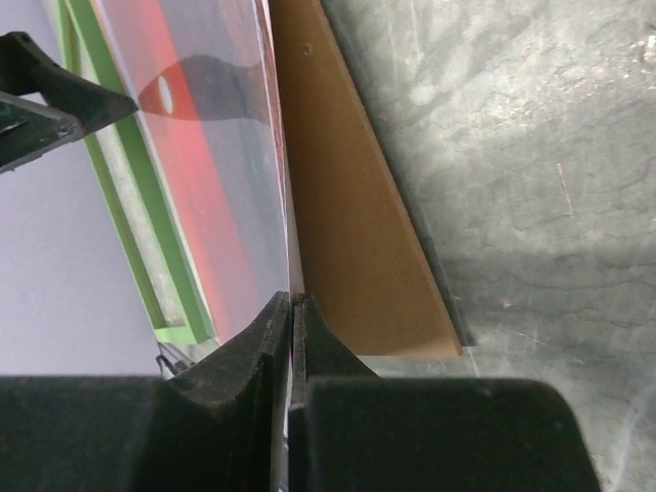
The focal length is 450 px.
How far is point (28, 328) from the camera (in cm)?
77.1
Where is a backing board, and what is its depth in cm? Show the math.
Pixel: (350, 224)
Endpoints: (276, 56), (400, 354)
Span in pixels = sqrt((400 - 276)**2 + (354 - 56)**2) = 323 px
Real span ~ 12.4 cm
Distance = focal length * real span / span in pixels = 450 * 12.4 / 323 = 17.3 cm
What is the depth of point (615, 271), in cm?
9.6
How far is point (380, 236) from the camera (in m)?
0.15
